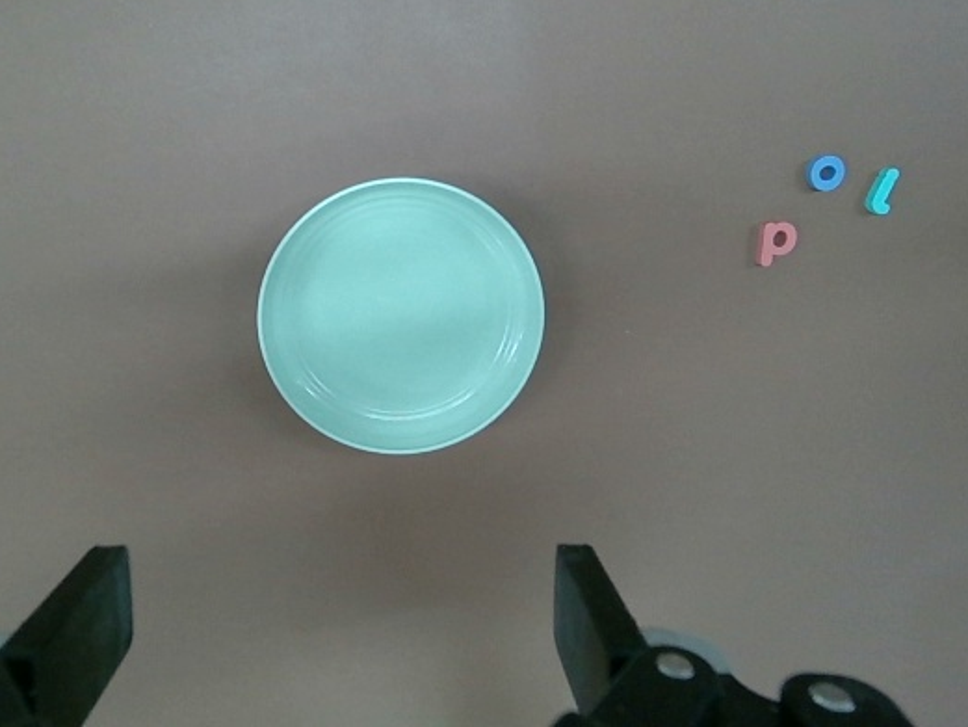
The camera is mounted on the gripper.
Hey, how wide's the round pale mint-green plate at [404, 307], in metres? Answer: about 0.196 m
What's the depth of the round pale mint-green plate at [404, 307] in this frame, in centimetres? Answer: about 51.7 cm
